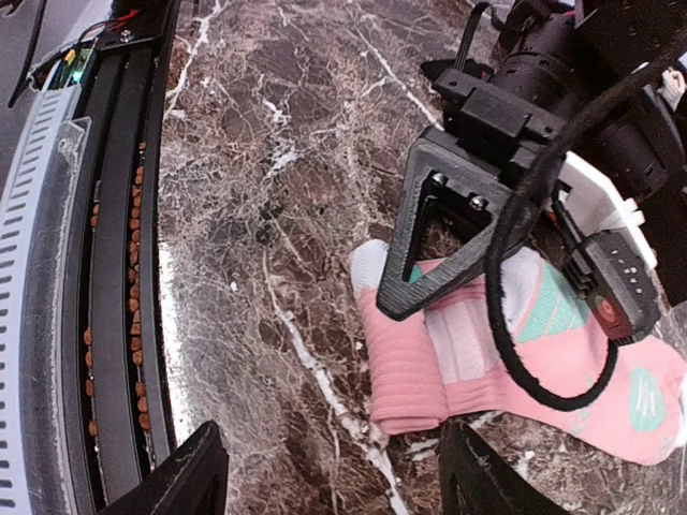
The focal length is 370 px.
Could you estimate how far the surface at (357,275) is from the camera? ~18.4 centimeters
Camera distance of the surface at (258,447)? ~15.2 centimeters
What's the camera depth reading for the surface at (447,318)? ~18.2 centimeters
